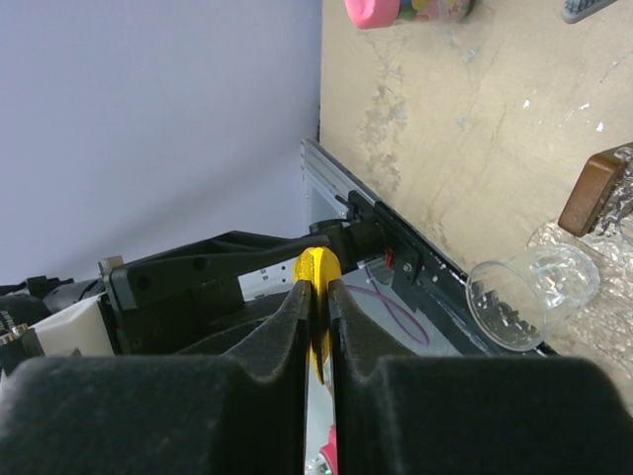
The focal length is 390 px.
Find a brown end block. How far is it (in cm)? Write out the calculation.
Pixel: (603, 168)
Endpoints: (570, 231), (615, 148)
Apparent size = √((615 - 570)² + (231 - 148)²) = 94 px
Real size ≈ 6.2 cm
Depth = focal length · real size / apparent size = 390 · 6.2 / 94 = 25.7 cm
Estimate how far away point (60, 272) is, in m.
0.721
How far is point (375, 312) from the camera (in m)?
0.764
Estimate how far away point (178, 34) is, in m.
0.592
